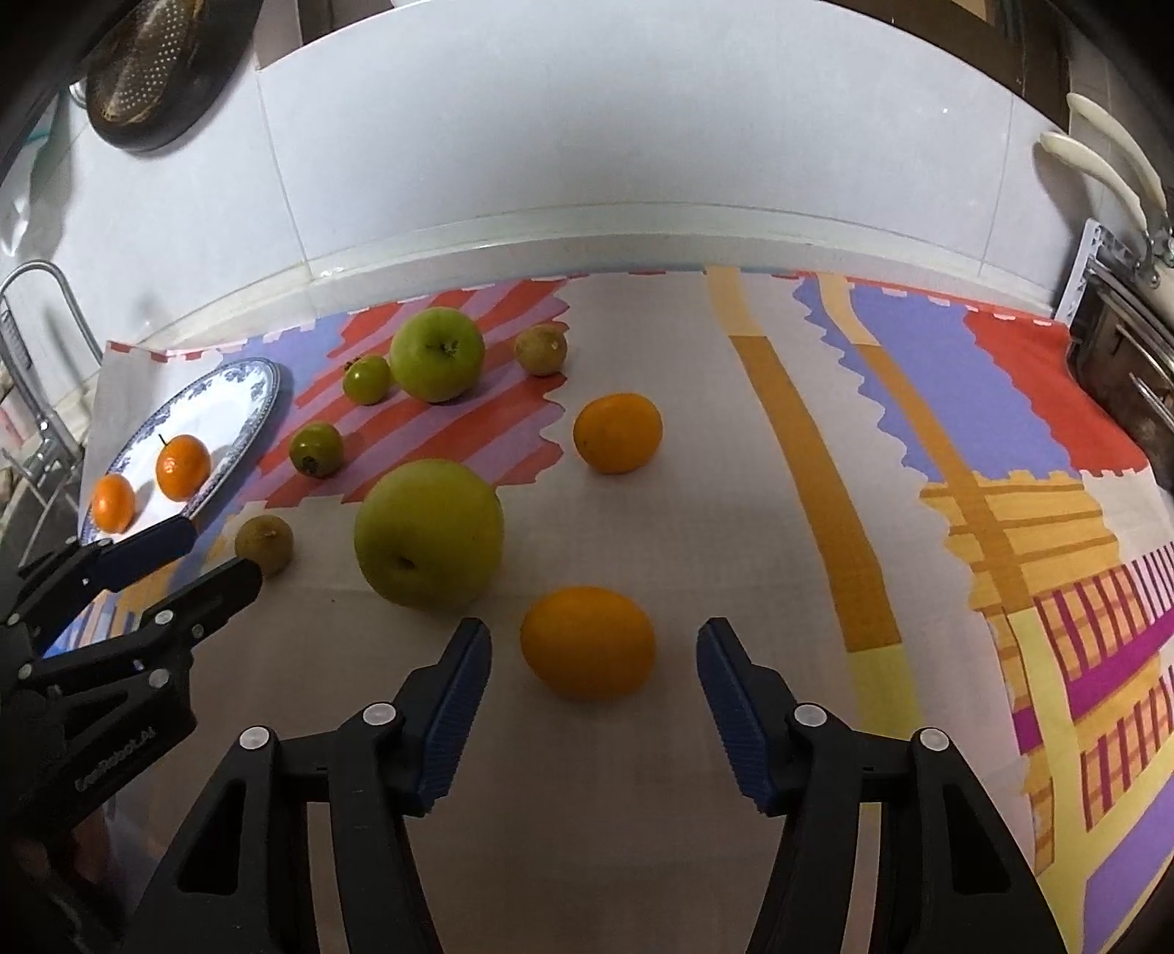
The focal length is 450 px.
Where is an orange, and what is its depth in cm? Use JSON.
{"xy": [588, 641], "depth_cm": 11.4}
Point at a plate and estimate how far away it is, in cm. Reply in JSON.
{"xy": [226, 405], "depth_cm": 25.1}
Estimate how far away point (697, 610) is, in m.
0.144
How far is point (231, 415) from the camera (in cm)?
23.9
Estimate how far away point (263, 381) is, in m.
0.250
